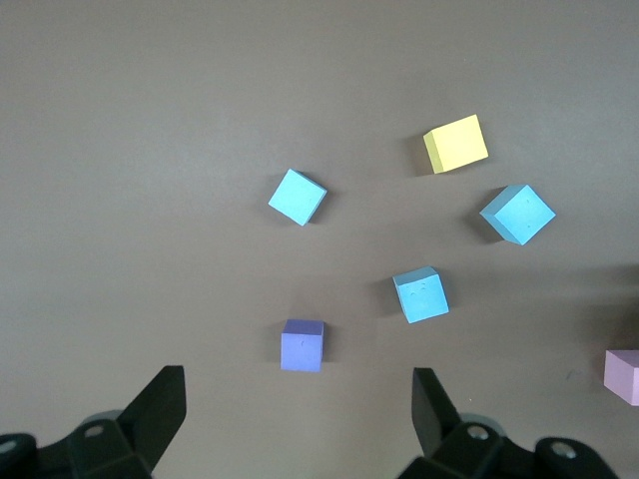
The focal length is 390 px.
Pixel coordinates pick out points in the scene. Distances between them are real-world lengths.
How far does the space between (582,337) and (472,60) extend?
0.465m

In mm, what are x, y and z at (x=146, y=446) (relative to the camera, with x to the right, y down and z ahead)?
(-55, 63, 120)

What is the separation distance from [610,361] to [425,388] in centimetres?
64.2

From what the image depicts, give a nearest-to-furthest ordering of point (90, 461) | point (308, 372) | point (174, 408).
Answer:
1. point (90, 461)
2. point (174, 408)
3. point (308, 372)

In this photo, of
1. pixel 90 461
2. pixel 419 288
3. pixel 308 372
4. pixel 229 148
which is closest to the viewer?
pixel 90 461

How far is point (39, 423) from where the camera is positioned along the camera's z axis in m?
0.697

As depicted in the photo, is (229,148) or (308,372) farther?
(308,372)

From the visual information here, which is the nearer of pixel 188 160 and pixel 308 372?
pixel 188 160

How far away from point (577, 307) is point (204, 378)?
0.623 meters

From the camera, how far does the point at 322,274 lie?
0.624 meters

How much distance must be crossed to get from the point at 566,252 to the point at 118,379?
0.774 meters

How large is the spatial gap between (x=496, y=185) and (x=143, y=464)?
1.978 ft

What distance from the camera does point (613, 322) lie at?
0.605 meters

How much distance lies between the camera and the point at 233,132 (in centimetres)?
60.0

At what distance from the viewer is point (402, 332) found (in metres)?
0.630

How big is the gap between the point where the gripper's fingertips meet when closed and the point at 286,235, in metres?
0.464

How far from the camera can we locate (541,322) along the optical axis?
0.613 meters

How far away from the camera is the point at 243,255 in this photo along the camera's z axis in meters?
0.628

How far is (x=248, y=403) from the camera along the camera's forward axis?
0.666 m

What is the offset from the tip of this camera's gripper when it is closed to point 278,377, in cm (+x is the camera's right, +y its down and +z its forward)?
(-6.5, 16.5, 49.1)

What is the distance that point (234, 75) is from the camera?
23.15 inches

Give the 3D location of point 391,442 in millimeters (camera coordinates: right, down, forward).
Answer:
(119, 341, 660)

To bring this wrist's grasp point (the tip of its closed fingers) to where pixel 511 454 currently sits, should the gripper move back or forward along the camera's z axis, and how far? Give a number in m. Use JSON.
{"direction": "back", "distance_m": 0.062}

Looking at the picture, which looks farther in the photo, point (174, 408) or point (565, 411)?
point (565, 411)

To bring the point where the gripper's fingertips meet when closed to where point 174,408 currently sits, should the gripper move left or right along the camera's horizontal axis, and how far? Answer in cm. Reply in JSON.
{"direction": "left", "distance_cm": 4.5}

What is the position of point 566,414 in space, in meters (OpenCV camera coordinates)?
(0.402, 0.282, 0.632)

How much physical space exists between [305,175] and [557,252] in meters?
0.410
